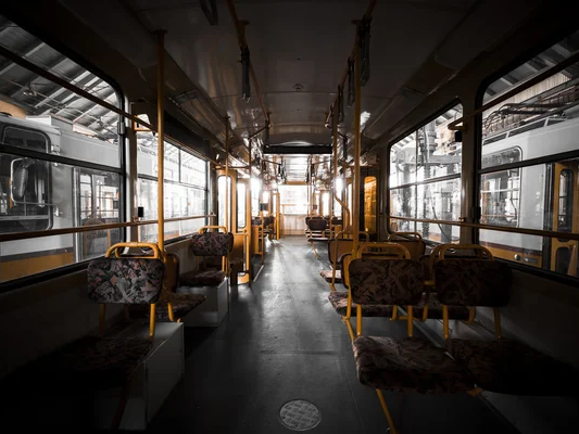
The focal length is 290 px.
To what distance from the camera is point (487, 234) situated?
3.04 m

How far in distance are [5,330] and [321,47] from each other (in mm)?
3061

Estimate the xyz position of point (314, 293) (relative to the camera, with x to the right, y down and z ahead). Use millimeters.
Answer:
(426, 1303, 5001)

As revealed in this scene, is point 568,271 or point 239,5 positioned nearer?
point 239,5

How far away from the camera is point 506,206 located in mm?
3054

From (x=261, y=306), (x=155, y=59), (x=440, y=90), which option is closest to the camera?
(x=155, y=59)

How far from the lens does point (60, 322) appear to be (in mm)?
2098

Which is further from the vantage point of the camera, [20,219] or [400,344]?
[20,219]

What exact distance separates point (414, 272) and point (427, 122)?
109 inches

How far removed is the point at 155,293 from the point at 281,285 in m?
3.51

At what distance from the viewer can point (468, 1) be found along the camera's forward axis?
6.66ft

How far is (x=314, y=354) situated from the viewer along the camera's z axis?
288 cm

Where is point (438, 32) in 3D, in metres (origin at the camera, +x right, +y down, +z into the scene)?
(1.21, -1.50, 2.37)

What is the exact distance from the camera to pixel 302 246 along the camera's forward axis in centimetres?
1080

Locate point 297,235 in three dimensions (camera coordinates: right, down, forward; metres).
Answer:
(0.39, 0.96, 14.83)

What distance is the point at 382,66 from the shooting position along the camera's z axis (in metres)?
2.95

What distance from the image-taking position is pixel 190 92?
12.0 ft

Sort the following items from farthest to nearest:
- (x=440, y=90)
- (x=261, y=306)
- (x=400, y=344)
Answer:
(x=261, y=306), (x=440, y=90), (x=400, y=344)

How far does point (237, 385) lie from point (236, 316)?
1.58 metres

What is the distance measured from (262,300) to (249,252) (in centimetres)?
112

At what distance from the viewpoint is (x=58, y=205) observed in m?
3.58

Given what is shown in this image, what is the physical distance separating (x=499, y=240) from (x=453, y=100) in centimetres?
163
